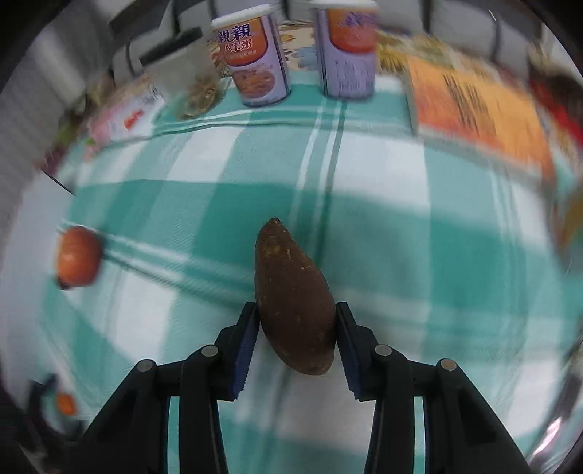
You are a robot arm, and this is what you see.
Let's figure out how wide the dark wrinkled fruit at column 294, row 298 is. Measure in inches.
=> roughly 1.5 in
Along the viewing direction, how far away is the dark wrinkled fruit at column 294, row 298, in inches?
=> roughly 4.1 in
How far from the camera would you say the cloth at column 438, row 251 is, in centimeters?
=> roughly 13.2 cm
